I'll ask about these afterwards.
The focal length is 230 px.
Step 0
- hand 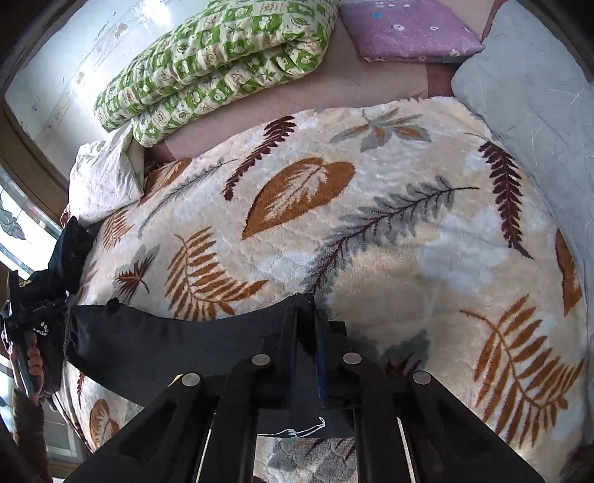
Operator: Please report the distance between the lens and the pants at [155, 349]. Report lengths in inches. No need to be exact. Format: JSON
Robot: {"answer_in": 9}
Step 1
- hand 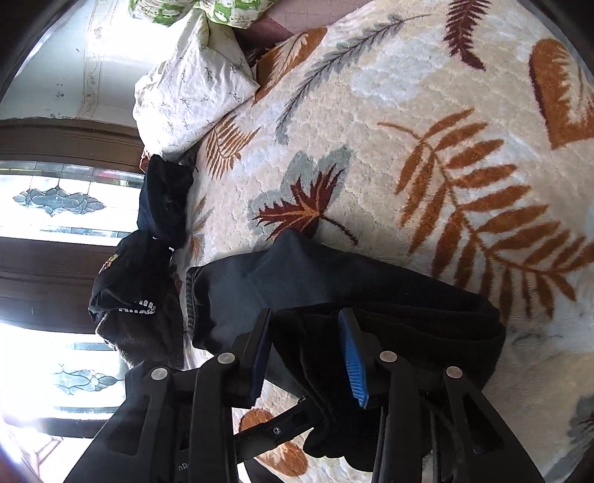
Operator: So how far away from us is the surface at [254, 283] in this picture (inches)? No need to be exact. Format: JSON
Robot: {"answer_in": 9}
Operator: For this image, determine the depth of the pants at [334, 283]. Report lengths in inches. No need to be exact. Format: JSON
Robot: {"answer_in": 6}
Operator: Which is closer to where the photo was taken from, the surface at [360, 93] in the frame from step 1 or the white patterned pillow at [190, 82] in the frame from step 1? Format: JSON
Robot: {"answer": "surface at [360, 93] in the frame from step 1"}
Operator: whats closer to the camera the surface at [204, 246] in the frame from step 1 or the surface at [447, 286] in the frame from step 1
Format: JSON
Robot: {"answer": "surface at [447, 286] in the frame from step 1"}
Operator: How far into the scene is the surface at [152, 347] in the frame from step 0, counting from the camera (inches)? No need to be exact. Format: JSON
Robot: {"answer_in": 9}
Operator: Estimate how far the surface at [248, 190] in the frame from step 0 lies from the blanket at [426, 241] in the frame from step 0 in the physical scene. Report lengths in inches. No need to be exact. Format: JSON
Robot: {"answer_in": 10}
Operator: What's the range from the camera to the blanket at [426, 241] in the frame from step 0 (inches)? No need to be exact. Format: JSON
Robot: {"answer_in": 8}
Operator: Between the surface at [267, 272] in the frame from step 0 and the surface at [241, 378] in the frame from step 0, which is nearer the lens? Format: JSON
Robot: {"answer": "surface at [241, 378] in the frame from step 0"}
